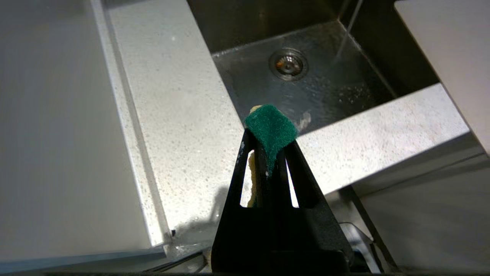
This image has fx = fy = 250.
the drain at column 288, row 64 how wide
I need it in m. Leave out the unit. 0.119
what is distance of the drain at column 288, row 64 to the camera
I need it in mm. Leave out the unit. 756
